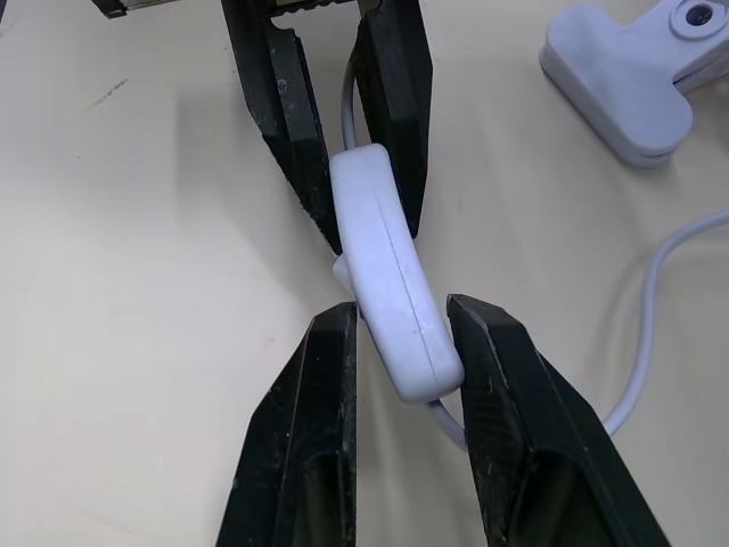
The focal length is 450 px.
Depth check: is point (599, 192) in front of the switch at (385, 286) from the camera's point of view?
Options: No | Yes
No
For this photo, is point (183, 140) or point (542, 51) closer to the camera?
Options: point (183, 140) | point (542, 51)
point (183, 140)
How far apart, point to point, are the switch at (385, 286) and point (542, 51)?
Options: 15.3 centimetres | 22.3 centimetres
15.3 centimetres
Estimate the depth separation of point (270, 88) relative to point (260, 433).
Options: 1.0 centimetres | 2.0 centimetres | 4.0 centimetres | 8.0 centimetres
4.0 centimetres
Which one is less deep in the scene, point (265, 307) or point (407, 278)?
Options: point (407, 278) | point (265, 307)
point (407, 278)
